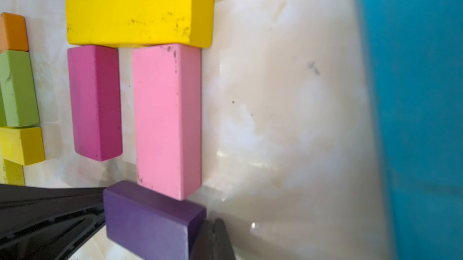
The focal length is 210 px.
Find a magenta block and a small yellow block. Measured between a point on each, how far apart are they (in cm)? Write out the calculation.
Magenta block: at (94, 101), depth ~ 11.5 cm
Small yellow block: at (20, 143), depth ~ 17.8 cm
Offset in the image plane ~ 10.5 cm
Depth offset = 17.8 - 11.5 = 6.3 cm
Total distance = sqrt(offset in the image plane**2 + depth offset**2) = sqrt(10.5**2 + 6.3**2) = 12.2 cm
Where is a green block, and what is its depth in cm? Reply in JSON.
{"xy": [13, 89], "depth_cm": 17.4}
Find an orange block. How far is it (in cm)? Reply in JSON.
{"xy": [2, 35], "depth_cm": 17.5}
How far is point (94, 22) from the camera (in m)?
0.107
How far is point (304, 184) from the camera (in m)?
0.077
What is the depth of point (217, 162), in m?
0.096
